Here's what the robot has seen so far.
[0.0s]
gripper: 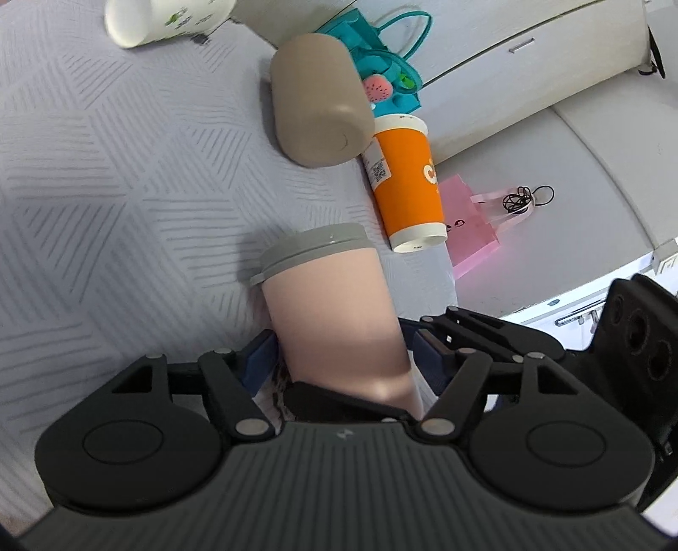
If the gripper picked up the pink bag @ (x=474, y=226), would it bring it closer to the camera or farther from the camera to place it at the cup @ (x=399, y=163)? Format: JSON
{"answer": "closer"}
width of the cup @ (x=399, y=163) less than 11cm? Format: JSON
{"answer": true}
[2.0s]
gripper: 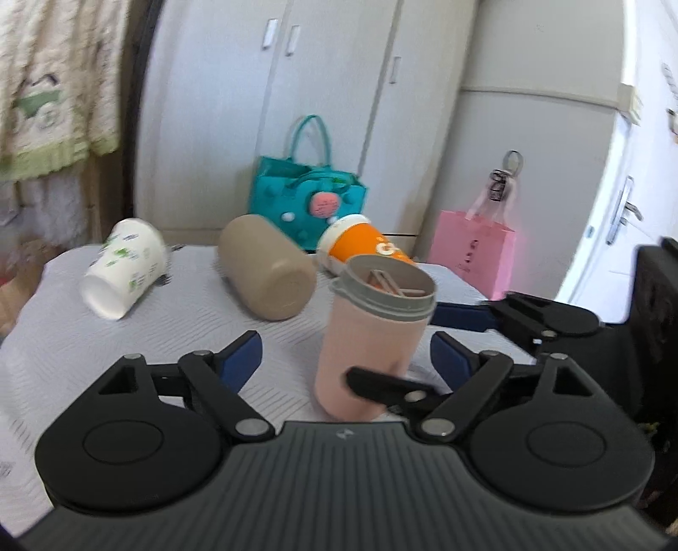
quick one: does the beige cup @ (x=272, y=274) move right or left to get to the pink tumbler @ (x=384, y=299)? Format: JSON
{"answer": "right"}
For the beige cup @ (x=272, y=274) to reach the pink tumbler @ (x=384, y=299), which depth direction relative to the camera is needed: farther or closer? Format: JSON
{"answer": "closer"}
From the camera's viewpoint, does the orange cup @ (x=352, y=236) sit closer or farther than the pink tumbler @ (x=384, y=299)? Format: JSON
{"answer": "farther"}
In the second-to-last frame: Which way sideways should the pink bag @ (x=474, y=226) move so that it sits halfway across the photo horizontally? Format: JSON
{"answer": "left"}
